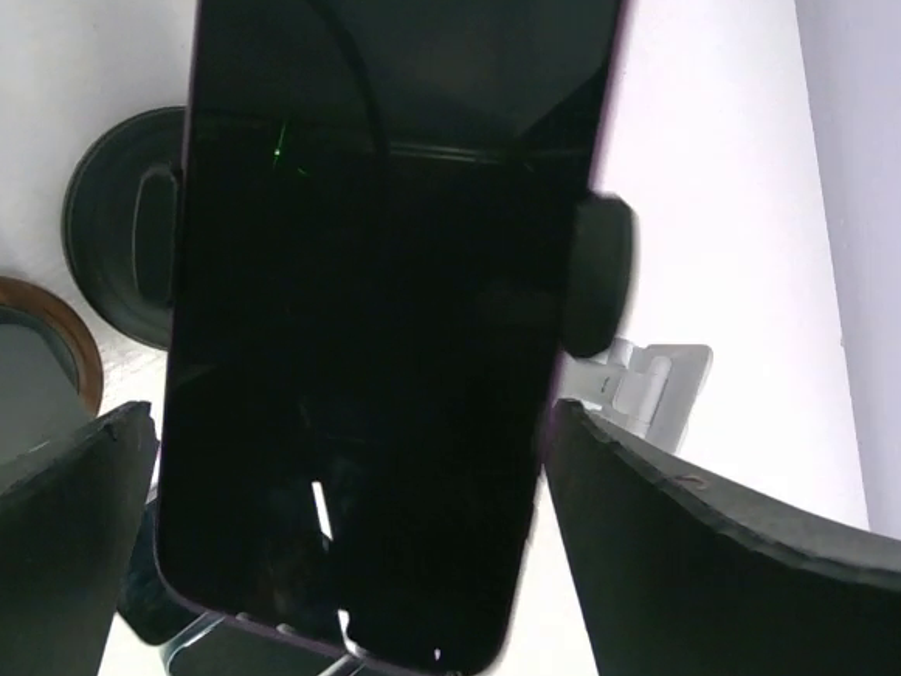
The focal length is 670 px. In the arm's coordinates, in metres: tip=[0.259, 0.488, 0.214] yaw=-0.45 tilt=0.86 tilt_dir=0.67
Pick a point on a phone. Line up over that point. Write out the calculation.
Phone: pixel (400, 75)
Where the gripper would land: (348, 413)
Offset right in the picture ≈ -0.009 m, ignoring height (the point only appears right of the landing spot because of the viewpoint)
Offset up in the picture ≈ 0.063 m
Picture right, in the arm's axes = (cos(yaw), sin(yaw)) = (cos(-0.45), sin(-0.45)) = (0.900, -0.435)
Picture up, in the arm's axes = (-sin(yaw), cos(yaw)) = (0.435, 0.900)
Move = offset right * picture right + offset up * picture up = -0.009 * (0.900, -0.435) + 0.063 * (0.435, 0.900) = (0.019, 0.061) m
New position = tip + move = (0.259, 0.488) + (0.019, 0.061) = (0.278, 0.549) m
Distance to move = sqrt(0.019^2 + 0.061^2) = 0.064 m
Lined up already (within 0.02 m)? 0.064 >= 0.02, so no
